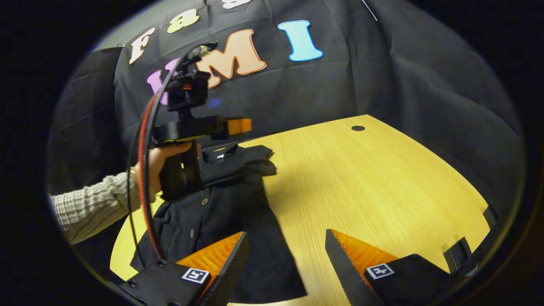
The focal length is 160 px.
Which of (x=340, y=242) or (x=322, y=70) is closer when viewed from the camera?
(x=340, y=242)

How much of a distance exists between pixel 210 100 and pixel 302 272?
2.896 ft

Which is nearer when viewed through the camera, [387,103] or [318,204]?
[318,204]

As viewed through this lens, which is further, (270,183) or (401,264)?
(270,183)

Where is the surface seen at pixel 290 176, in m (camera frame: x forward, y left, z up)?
(0.403, -0.047, -0.066)

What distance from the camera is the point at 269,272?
0.18 meters

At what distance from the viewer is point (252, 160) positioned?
0.44 m

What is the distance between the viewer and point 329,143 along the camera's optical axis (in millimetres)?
519

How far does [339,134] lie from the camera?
562 mm

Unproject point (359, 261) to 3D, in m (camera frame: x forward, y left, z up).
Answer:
(0.071, -0.056, -0.076)

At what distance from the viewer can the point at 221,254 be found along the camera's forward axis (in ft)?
0.30

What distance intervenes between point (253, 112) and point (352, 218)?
712mm

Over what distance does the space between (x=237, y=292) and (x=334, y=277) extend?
0.15 metres

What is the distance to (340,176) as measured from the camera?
356 mm

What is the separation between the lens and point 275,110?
0.79 m

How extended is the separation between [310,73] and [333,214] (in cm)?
69.9

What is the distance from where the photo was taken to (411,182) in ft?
0.86
